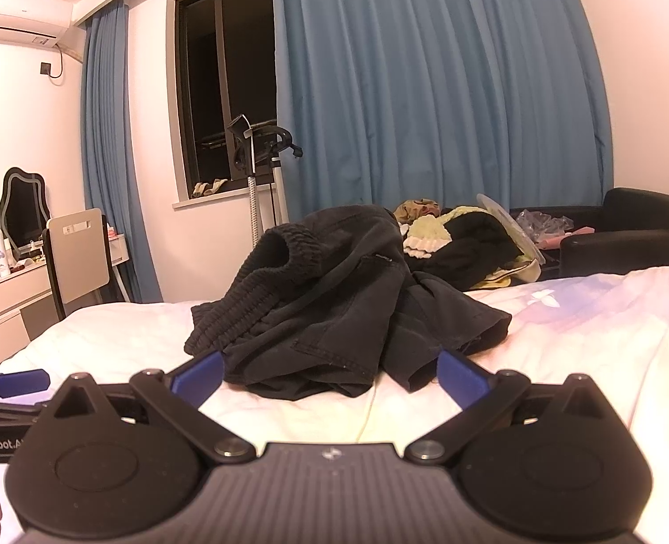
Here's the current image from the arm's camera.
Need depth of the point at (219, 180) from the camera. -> 171.3 centimetres.
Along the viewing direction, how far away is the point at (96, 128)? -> 149.7 centimetres.
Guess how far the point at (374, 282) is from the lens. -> 41.1 centimetres.
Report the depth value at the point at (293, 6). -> 122.0 centimetres.
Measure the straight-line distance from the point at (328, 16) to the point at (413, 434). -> 166.9 centimetres.
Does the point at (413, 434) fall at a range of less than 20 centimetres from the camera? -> No.
